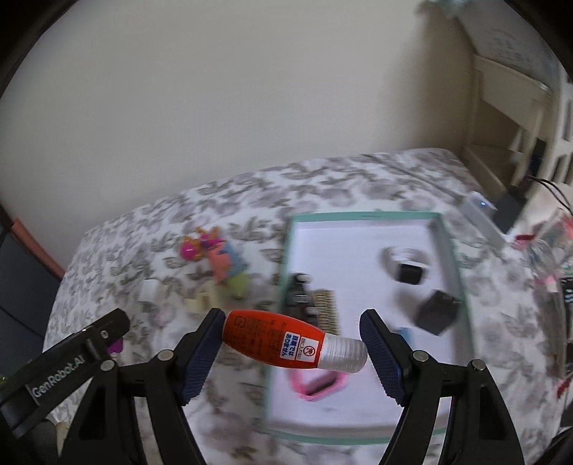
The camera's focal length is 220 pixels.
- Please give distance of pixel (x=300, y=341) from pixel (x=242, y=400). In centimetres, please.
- 19.4 cm
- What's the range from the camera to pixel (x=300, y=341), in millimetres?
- 97 mm
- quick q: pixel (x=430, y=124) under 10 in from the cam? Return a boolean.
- false
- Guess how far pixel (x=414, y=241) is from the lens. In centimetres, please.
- 29.2 cm
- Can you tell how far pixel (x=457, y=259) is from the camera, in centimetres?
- 23.0 cm
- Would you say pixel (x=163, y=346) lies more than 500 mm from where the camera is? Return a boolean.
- false
